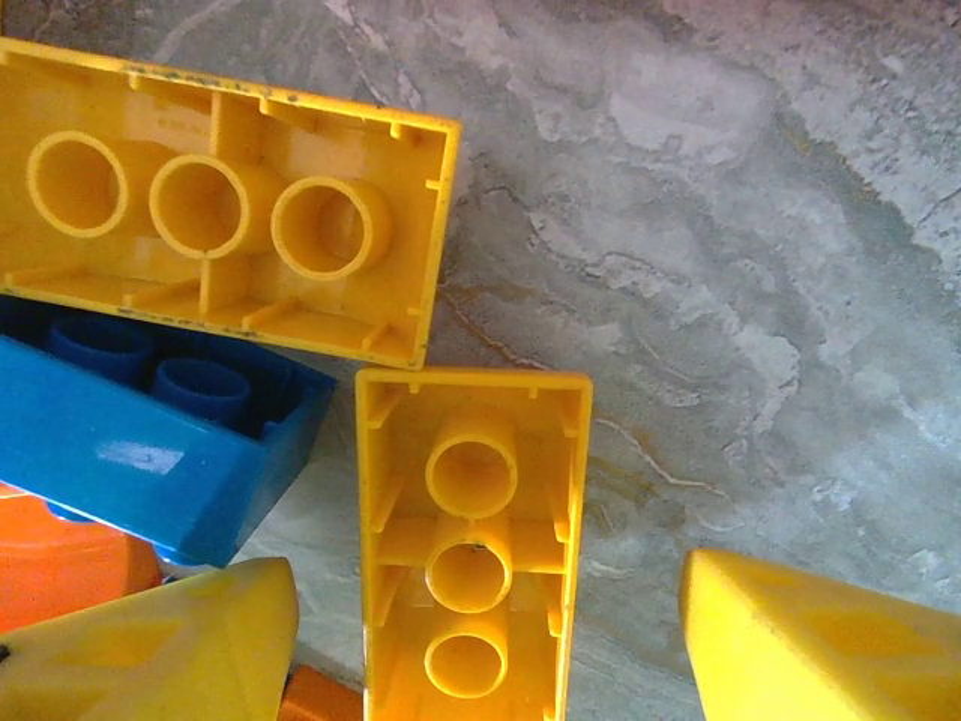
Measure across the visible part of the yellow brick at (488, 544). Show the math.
Physical span ≈ 3.1 cm
Edge pixels: (361, 544), (578, 544)
Apparent span = 578 - 361 = 217 px
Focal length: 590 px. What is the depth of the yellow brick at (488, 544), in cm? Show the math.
Distance from the camera = focal length · physical span / apparent span = 590 · 3.1 / 217 = 8.4 cm
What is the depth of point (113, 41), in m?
0.09
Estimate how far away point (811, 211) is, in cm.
9.3
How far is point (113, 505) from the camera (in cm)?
7.4
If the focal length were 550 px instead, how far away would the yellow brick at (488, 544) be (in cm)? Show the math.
Distance from the camera = focal length · physical span / apparent span = 550 · 3.1 / 217 = 7.9 cm
